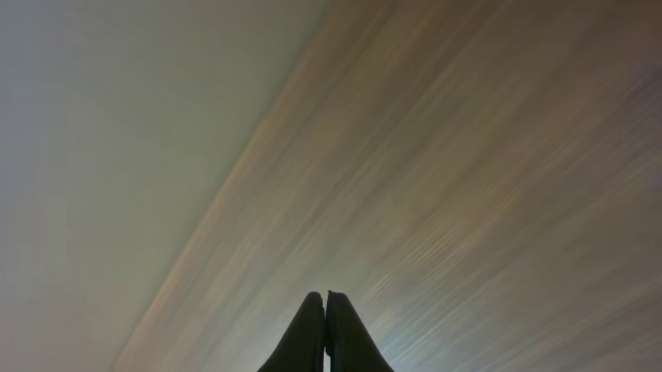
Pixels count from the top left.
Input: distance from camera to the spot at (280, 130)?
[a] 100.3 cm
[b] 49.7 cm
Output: b
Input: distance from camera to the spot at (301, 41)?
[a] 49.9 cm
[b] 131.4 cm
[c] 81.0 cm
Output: a
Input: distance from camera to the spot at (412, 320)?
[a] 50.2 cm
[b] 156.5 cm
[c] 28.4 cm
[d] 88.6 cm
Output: c
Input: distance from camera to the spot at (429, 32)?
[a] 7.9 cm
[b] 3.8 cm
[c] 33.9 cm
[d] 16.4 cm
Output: c
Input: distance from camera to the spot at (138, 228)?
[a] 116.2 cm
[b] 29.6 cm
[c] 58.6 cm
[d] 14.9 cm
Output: c
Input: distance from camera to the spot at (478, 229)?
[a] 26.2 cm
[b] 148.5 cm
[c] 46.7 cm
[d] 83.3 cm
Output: a
